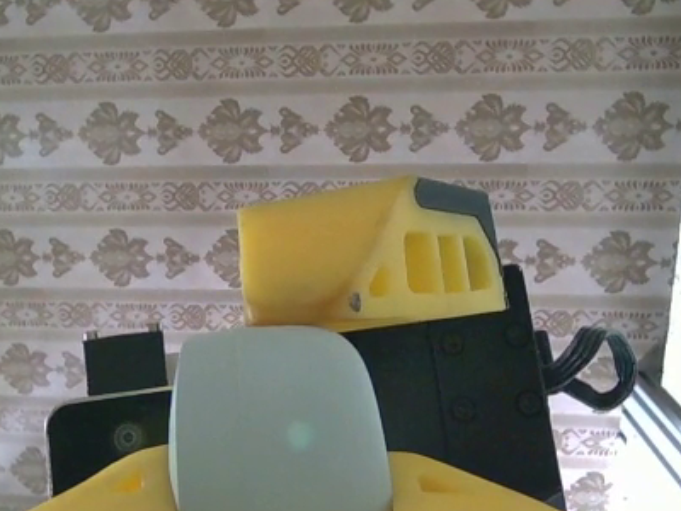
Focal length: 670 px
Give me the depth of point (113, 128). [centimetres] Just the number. 70.4
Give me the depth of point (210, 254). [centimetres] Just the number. 74.0
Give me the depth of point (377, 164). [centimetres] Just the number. 70.9
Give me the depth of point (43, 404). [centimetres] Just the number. 79.7
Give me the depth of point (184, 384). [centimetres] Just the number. 8.7
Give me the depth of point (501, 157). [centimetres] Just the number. 70.4
